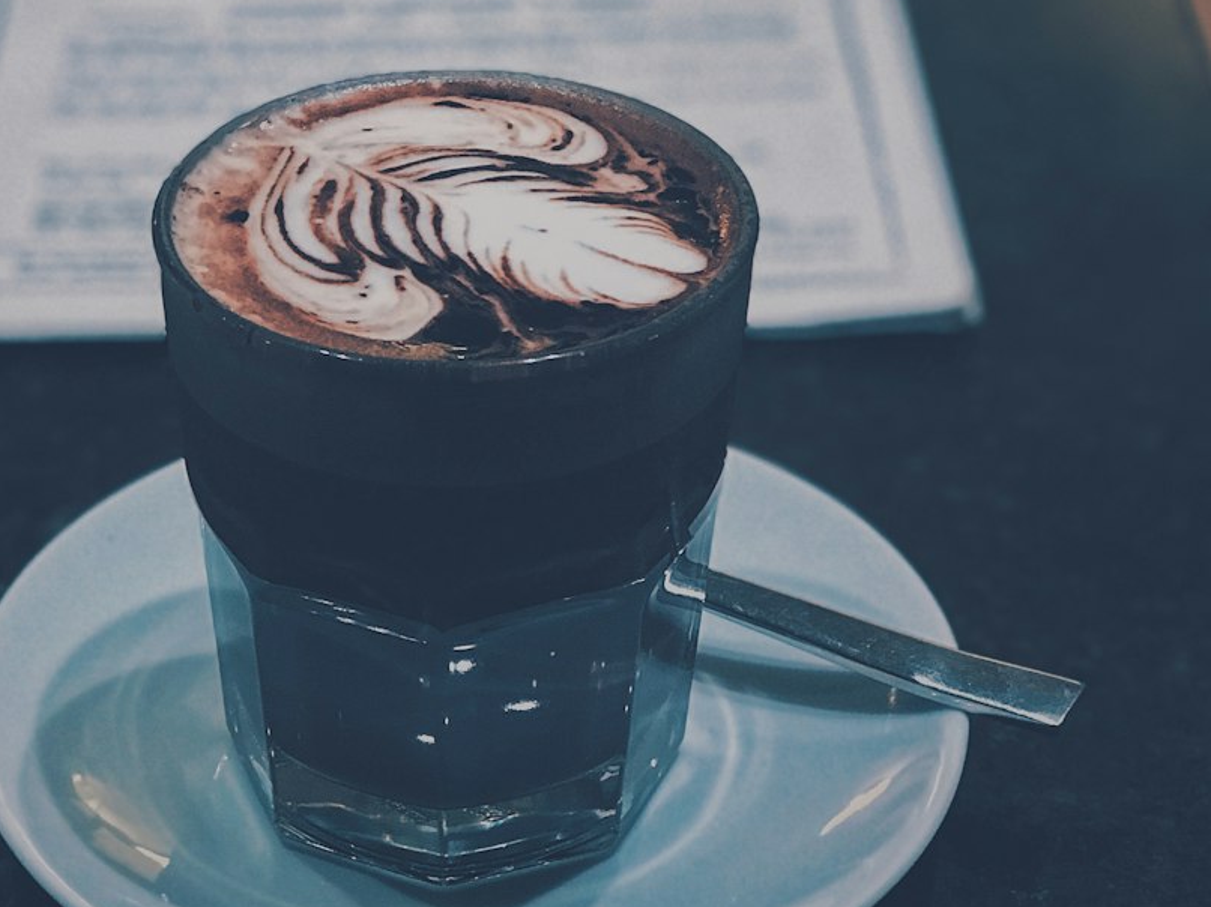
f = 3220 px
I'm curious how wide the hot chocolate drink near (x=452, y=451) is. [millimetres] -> roughly 75 millimetres
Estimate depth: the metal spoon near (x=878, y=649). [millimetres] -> roughly 467 millimetres
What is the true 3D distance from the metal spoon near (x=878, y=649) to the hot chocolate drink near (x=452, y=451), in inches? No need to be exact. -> roughly 3 inches
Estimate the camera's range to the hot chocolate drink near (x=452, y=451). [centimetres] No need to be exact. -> roughly 42 centimetres
